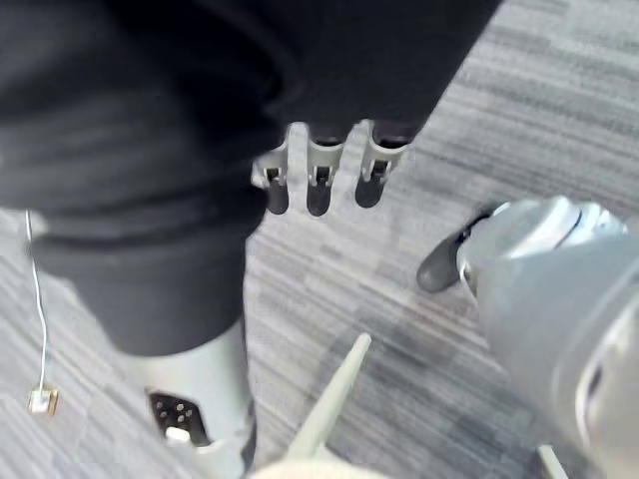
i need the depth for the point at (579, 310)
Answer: 21 cm
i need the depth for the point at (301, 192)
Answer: 65 cm
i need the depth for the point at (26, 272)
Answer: 108 cm
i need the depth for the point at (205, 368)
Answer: 7 cm
